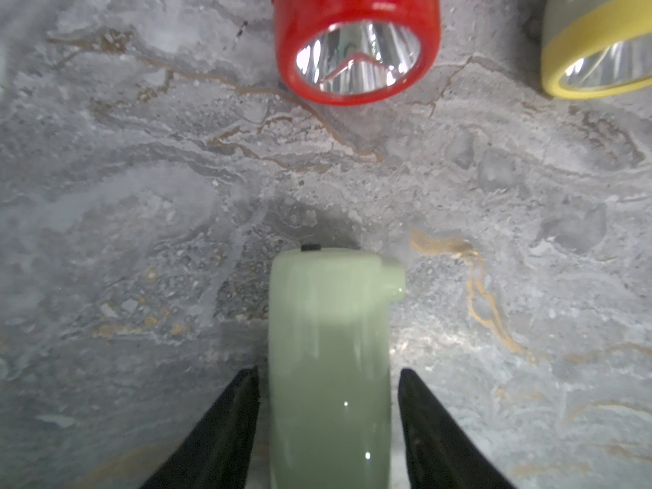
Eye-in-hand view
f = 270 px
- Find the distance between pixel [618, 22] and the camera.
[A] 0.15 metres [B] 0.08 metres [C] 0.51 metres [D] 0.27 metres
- B
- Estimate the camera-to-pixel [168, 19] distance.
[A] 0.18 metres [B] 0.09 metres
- B
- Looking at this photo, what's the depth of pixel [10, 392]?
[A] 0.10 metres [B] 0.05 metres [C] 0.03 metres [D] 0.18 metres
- A
